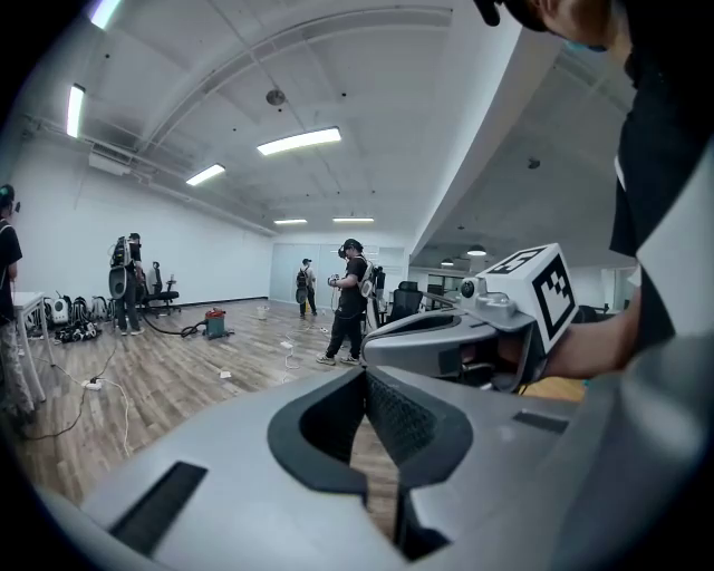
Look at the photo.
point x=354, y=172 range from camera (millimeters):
3625
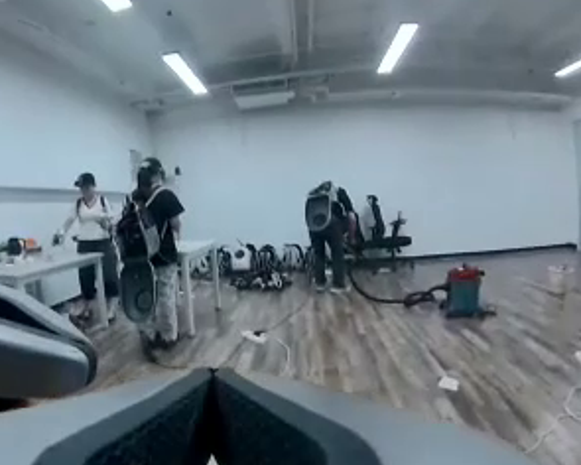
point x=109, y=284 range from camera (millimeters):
2781
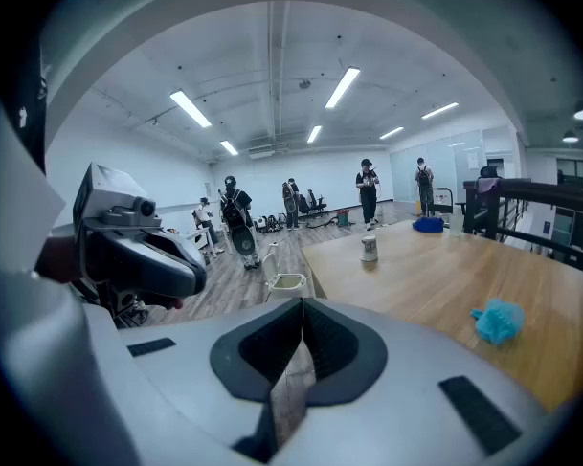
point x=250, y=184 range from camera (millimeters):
5870
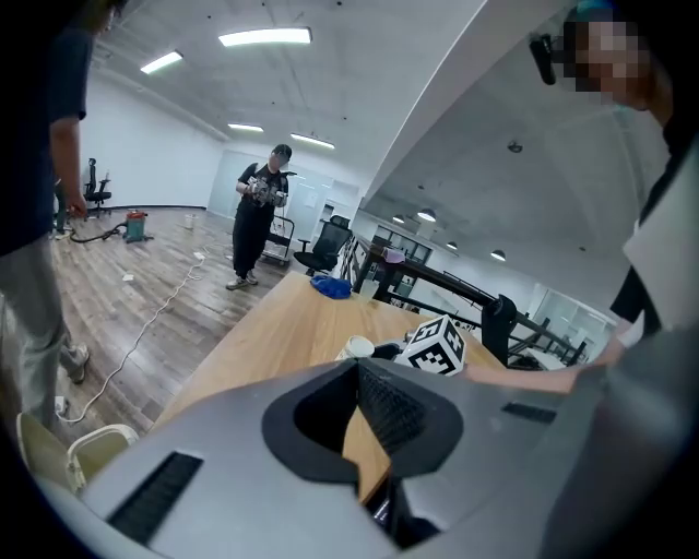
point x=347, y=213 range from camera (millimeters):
5290
